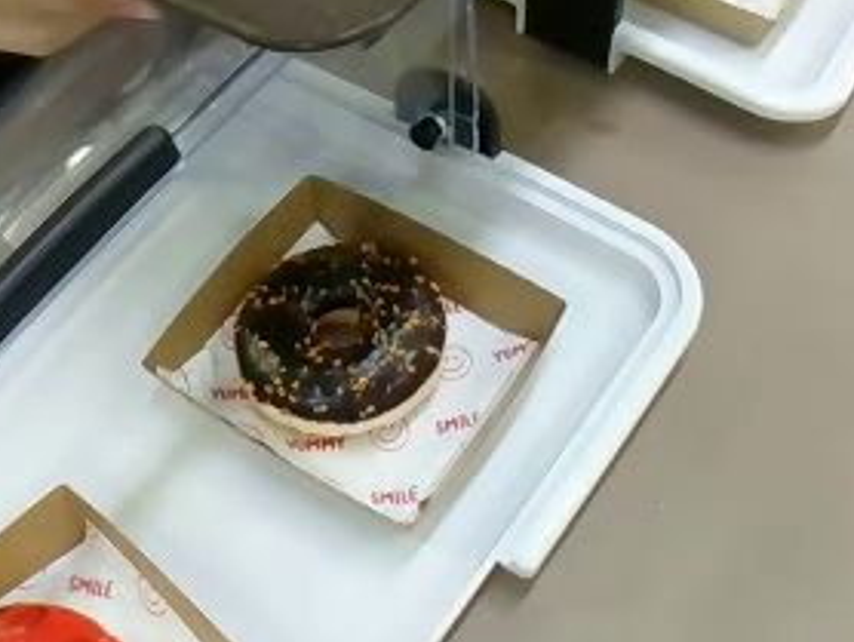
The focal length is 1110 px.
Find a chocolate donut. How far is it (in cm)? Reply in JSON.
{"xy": [339, 336], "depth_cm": 48.4}
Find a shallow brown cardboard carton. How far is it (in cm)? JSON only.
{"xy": [56, 520], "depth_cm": 45.5}
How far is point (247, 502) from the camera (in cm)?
47.9
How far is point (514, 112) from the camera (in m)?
0.579
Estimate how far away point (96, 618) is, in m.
0.452
